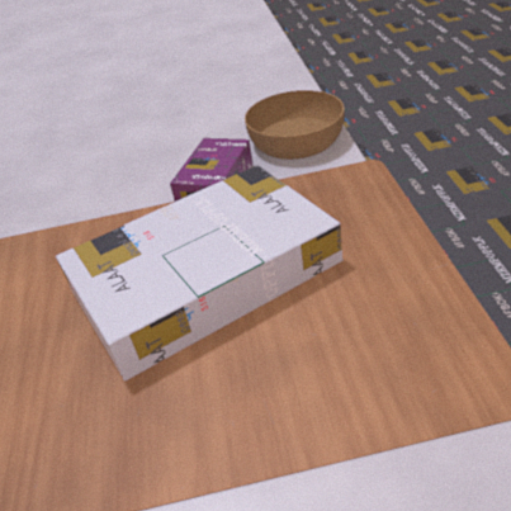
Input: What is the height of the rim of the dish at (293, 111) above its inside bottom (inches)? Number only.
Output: 1
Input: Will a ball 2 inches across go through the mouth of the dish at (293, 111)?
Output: yes
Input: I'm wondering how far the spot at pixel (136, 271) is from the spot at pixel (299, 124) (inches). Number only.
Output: 11
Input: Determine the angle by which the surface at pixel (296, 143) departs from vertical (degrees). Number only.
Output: 6
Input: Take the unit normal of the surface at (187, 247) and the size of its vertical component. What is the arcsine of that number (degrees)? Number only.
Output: 90
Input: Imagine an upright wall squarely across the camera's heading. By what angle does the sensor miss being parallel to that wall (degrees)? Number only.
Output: 39
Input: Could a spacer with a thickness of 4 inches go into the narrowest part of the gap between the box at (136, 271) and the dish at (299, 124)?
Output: no
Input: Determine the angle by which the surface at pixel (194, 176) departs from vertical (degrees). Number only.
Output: 90
